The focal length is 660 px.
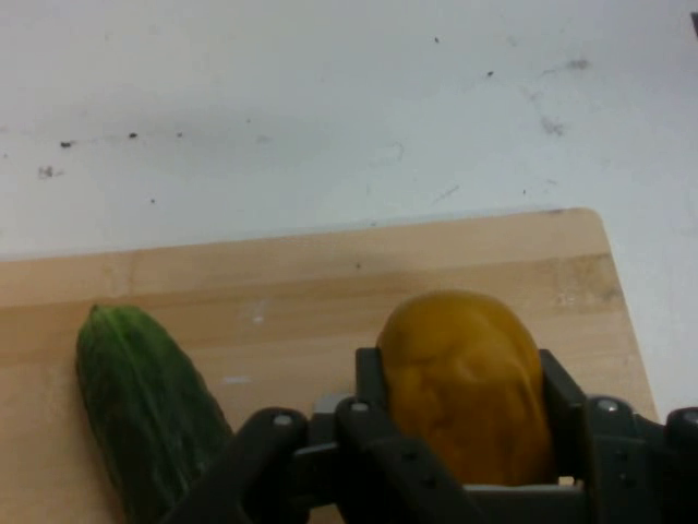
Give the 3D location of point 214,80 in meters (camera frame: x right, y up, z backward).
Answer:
(-0.061, 0.082, -0.299)

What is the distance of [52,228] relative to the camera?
0.271 meters

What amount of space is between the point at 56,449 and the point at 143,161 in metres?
0.121

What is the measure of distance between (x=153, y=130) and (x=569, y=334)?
0.191 m

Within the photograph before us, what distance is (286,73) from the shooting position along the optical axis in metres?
0.300

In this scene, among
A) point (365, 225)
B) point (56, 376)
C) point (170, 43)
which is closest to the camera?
point (56, 376)

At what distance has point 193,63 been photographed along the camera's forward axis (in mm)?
302

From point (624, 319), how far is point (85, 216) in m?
0.214

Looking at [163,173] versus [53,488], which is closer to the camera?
[53,488]

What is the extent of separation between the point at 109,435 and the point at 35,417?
43 mm

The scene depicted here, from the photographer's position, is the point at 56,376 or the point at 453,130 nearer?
the point at 56,376

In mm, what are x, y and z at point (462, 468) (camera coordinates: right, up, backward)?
(25, -46, -146)

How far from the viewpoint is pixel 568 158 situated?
0.282 meters

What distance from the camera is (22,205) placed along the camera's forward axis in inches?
10.82

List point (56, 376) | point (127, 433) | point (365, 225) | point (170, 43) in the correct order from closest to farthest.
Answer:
1. point (127, 433)
2. point (56, 376)
3. point (365, 225)
4. point (170, 43)

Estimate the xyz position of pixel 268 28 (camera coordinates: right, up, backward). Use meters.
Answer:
(-0.038, 0.108, -0.310)

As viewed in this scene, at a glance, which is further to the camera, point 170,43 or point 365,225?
point 170,43

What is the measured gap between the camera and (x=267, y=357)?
239 mm

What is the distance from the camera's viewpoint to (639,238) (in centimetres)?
26.7

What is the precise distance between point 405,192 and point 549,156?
6.4 centimetres

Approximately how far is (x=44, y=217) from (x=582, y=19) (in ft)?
0.837

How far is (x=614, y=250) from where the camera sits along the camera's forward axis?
26.5 cm

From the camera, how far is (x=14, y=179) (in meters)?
0.279
